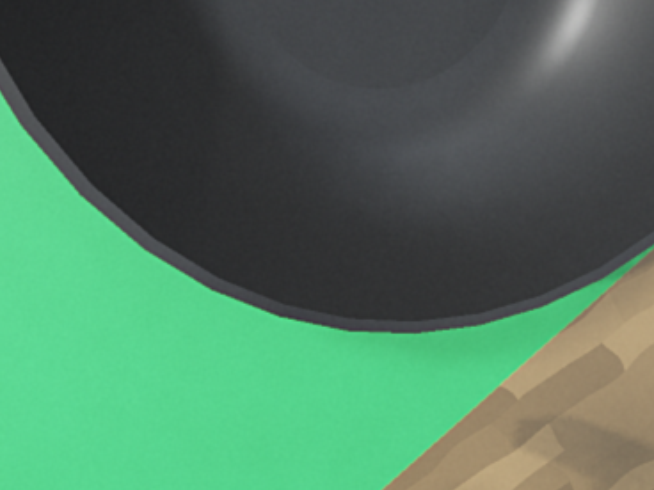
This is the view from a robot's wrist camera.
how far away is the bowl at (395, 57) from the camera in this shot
roughly 16.7 cm

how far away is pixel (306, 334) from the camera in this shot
roughly 18.8 cm

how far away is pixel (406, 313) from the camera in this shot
roughly 13.7 cm

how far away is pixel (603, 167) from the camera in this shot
roughly 15.4 cm

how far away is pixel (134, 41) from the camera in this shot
roughly 14.0 cm

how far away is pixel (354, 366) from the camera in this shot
roughly 19.4 cm

